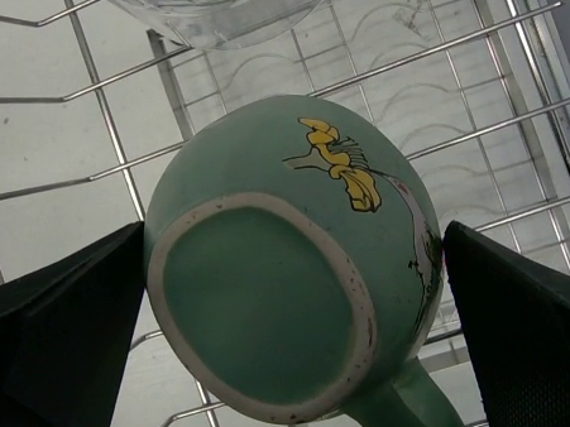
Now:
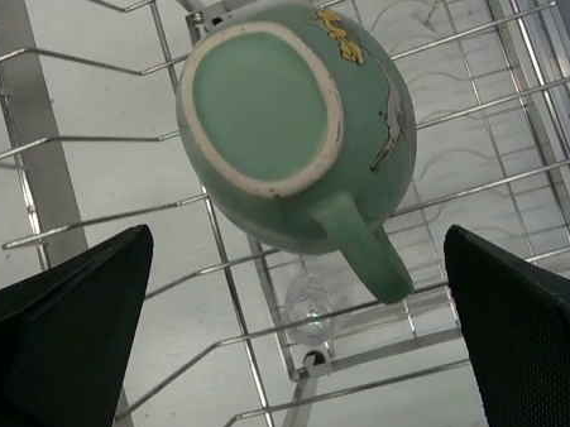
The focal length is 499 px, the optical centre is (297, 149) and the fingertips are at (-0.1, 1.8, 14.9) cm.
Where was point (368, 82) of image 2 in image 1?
[390, 230]
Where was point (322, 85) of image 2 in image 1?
[340, 272]
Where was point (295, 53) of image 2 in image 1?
[295, 231]
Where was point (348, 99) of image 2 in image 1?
[373, 277]
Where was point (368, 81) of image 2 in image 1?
[389, 228]
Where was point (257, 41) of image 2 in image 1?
[240, 219]
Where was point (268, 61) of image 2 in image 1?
[261, 247]
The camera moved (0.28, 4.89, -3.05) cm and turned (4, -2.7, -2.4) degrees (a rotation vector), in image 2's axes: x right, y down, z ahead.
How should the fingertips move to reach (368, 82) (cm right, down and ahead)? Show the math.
Same point in image 1: (390, 230)
Lens distortion: small
Corrected for the turn = (390, 230) rotated by (-4, 2.7, 2.4) degrees = (412, 272)
Parallax in y = 272 - 82 = 190 px
Pixels from centre = 272 - 149 = 123 px
Depth = (focal length · move down - pixels from centre · move ahead) / parallax = (499 · 4.89 - 123 · (-3.05)) / 190 = (2440.11 - (-375.15)) / 190 = 2815.26 / 190 = 14.8 cm
Right of the camera = (x - centre x) · depth / focal length = (368 - 297) · 14.8 / 499 = 2.1 cm
Down from the camera = (y - centre y) · depth / focal length = (82 - 149) · 14.8 / 499 = -2.0 cm
From the fingertips = (right, down, depth) - fingertips = (2.1, -2.0, 14.8) - (-0.1, 1.8, 14.9) = (2.2, -3.8, -0.1) cm
Would the fingertips close on that exact spot? no
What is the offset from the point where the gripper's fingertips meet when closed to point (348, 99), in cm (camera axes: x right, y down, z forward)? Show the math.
Same point in image 1: (373, 277)
Lens distortion: small
Corrected for the turn = (373, 277) rotated by (-4, 2.7, 2.4) degrees = (393, 320)
Parallax in y = 320 - 99 = 221 px
Pixels from centre = 320 - 149 = 171 px
Depth = (focal length · move down - pixels from centre · move ahead) / parallax = (499 · 4.89 - 171 · (-3.05)) / 221 = (2440.11 - (-521.55)) / 221 = 2961.66 / 221 = 13.4 cm
Right of the camera = (x - centre x) · depth / focal length = (348 - 297) · 13.4 / 499 = 1.4 cm
Down from the camera = (y - centre y) · depth / focal length = (99 - 149) · 13.4 / 499 = -1.3 cm
From the fingertips = (right, down, depth) - fingertips = (1.4, -1.3, 13.4) - (-0.1, 1.8, 14.9) = (1.5, -3.1, -1.5) cm
Would the fingertips close on that exact spot? no
